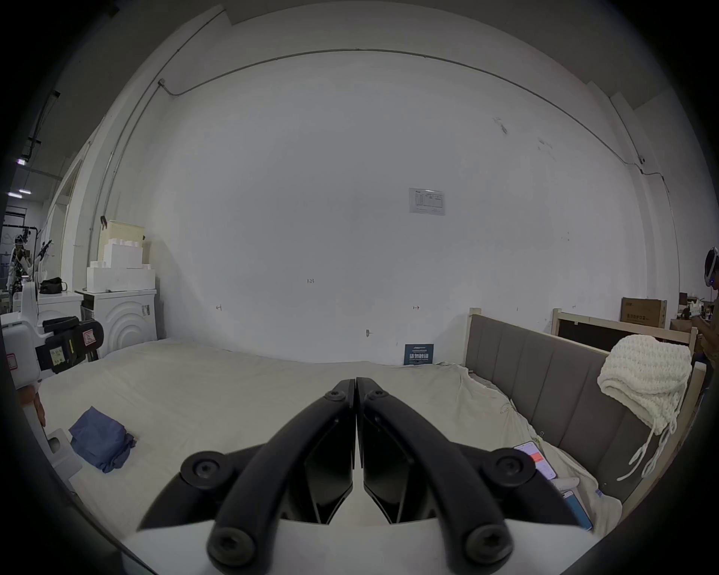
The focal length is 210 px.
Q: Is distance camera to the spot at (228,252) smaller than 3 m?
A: Yes
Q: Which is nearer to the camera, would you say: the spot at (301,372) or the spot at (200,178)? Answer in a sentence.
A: The nearer one is the spot at (301,372).
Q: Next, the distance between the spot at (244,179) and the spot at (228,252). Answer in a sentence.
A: It comes to 0.51 m.
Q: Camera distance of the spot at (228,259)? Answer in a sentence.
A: I'd say 1.21 m.
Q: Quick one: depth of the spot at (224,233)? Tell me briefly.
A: Estimated at 1.21 m.
